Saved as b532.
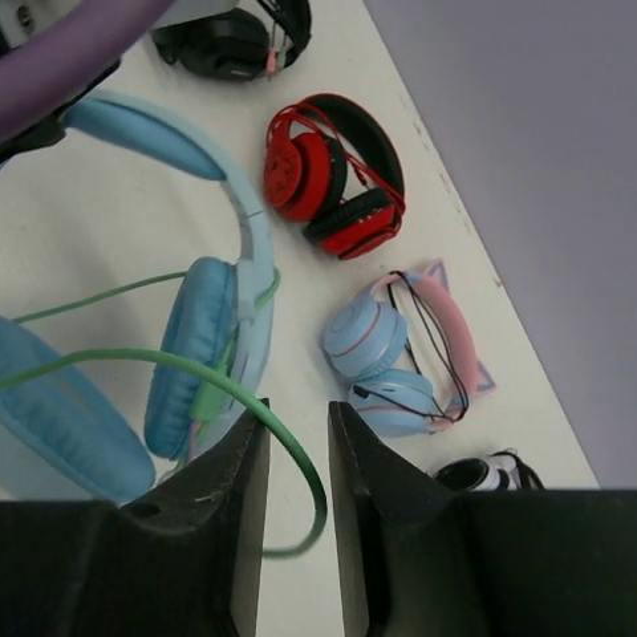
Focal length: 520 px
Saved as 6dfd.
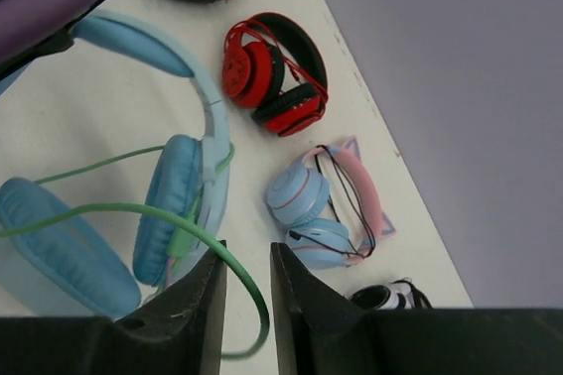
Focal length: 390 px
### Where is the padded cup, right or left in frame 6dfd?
left

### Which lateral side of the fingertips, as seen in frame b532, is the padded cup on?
left

